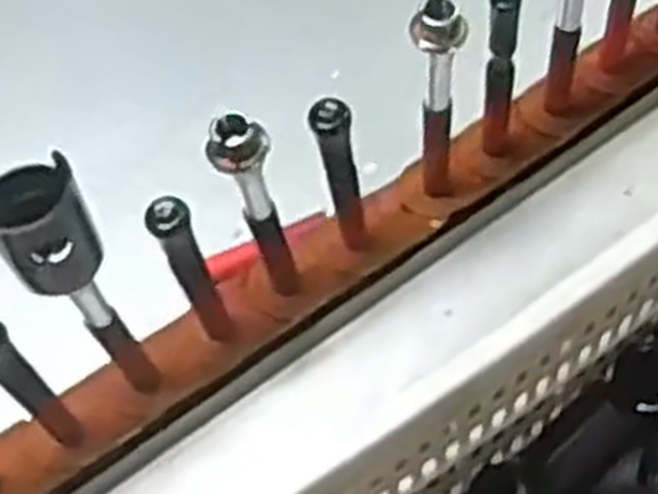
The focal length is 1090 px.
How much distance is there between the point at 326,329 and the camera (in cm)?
68.2

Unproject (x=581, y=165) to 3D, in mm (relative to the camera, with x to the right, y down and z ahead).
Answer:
(171, -55, 725)

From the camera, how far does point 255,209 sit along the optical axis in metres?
0.574

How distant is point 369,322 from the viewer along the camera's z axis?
0.683 metres

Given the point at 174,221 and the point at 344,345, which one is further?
the point at 344,345

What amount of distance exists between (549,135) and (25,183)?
35.9 cm

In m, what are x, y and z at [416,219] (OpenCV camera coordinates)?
(0.055, -0.017, 0.688)

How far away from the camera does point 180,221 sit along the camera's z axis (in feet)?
1.773

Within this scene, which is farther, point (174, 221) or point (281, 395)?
point (281, 395)

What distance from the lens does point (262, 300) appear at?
26.54 inches

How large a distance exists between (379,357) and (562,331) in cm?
12.7

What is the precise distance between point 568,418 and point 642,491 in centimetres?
7.7

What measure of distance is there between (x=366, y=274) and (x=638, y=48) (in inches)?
9.71

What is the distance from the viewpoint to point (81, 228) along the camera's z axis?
1.593ft

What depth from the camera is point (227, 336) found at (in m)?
0.662

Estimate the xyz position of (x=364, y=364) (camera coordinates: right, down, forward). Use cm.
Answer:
(2.2, 7.2, 67.1)

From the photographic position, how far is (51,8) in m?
0.864

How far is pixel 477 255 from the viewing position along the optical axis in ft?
2.321

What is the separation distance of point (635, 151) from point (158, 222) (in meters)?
0.348

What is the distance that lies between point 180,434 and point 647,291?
0.291 meters
